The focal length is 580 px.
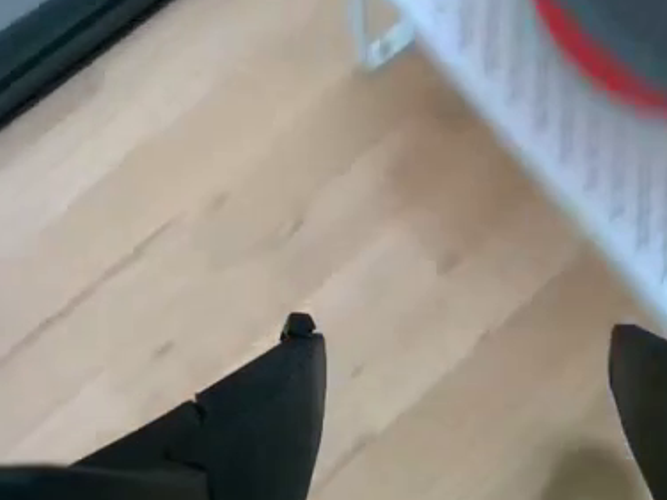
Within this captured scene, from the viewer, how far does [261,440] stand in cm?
7.5

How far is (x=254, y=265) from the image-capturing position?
0.373m

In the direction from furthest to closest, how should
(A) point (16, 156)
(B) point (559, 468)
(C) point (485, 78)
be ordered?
1. (A) point (16, 156)
2. (B) point (559, 468)
3. (C) point (485, 78)

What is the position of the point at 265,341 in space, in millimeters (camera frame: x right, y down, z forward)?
(-41, 57, 367)

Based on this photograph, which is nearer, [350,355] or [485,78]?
[485,78]

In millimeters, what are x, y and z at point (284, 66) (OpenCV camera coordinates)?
(-31, -121, 385)

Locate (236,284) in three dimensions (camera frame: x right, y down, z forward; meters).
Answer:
(-0.059, 0.022, 0.372)

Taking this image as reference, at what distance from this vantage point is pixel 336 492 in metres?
0.354

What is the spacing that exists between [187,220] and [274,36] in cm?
13.4

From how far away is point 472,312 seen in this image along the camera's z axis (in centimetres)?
35.8

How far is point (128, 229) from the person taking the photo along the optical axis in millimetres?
382

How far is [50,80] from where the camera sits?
1.292ft

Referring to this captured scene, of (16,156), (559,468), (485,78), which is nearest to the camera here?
(485,78)

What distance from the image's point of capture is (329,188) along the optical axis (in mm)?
374

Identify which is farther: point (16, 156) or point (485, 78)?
point (16, 156)

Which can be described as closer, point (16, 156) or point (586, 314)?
point (586, 314)

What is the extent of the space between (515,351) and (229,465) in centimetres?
31.6

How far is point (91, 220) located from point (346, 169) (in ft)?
0.537

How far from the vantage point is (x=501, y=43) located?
0.768 feet

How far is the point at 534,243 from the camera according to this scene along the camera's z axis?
359 millimetres

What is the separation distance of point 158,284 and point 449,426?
202 mm

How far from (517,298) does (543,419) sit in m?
0.077

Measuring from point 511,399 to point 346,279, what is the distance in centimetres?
12.9
